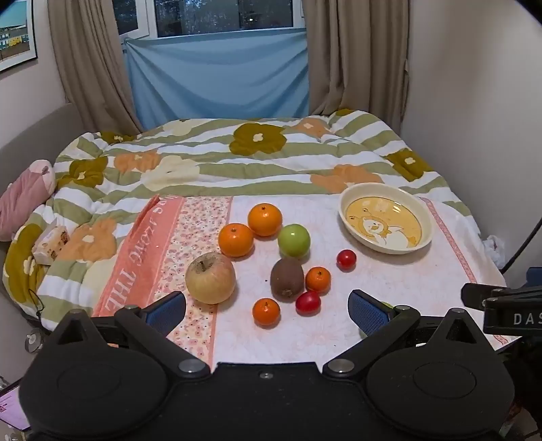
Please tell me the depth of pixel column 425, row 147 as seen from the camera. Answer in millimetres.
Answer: The depth of pixel column 425, row 147 is 1175 mm.
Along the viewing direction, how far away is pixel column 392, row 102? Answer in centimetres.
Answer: Pixel column 392, row 102 is at a depth of 128.8 cm.
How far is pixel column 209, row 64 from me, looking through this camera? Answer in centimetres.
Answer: In camera coordinates, pixel column 209, row 64 has a depth of 126.3 cm.
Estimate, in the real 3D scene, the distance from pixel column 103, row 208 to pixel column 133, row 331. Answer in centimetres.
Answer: distance from pixel column 103, row 208 to pixel column 133, row 331 is roughly 99.5 cm
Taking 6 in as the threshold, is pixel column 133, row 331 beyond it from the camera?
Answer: no
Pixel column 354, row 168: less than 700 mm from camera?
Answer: no
